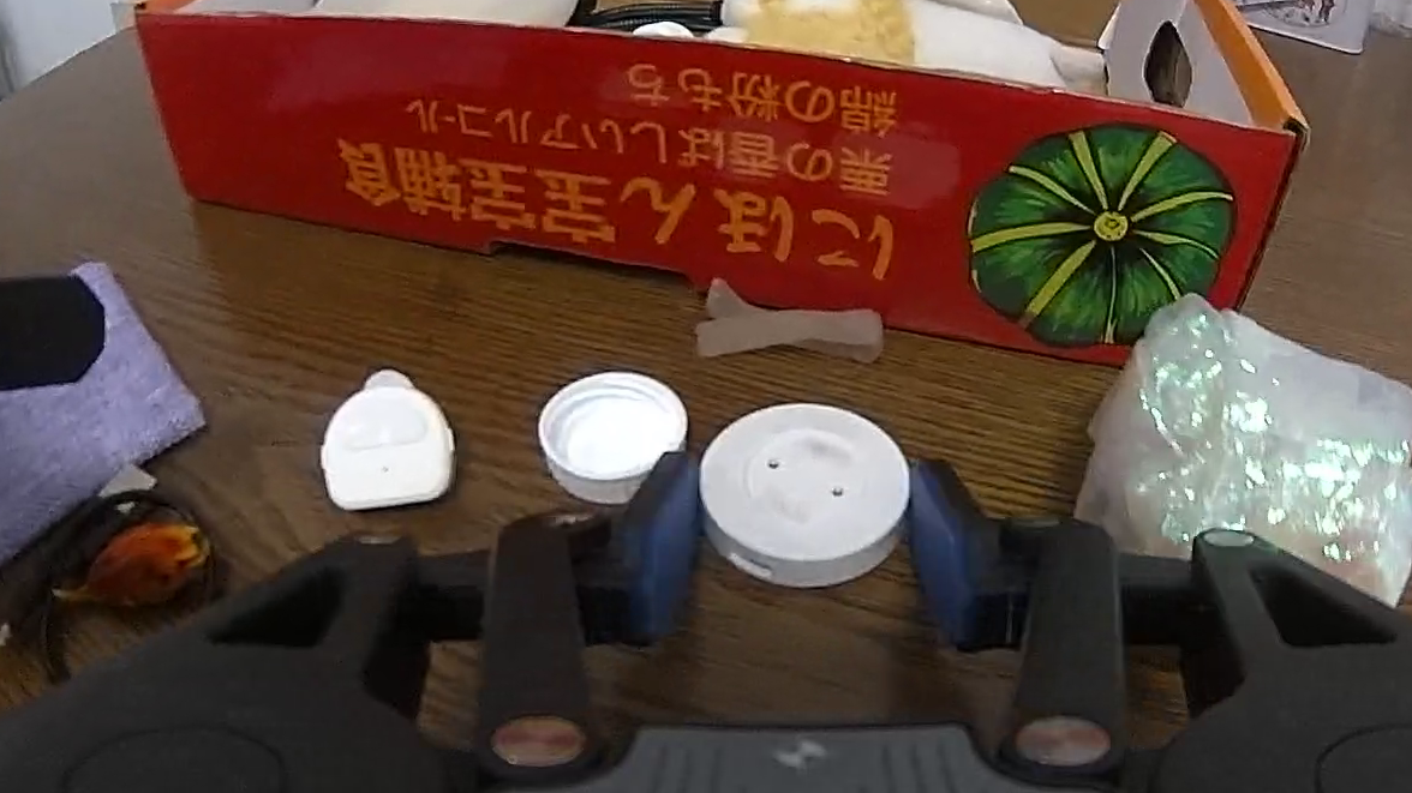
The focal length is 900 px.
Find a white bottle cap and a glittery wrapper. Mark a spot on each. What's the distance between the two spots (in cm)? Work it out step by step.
White bottle cap: pixel (806, 490), depth ≈ 14.8 cm
Glittery wrapper: pixel (1226, 424), depth ≈ 12.1 cm
Offset in the image plane ≈ 6.4 cm
Depth offset = 14.8 − 12.1 = 2.7 cm
Total distance = √(offset in the image plane² + depth offset²) = √(6.4² + 2.7²) = 6.9 cm
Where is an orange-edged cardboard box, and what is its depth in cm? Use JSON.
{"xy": [993, 212], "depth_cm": 19.1}
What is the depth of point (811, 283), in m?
0.214
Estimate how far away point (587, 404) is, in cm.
18.1
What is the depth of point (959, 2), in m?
0.272
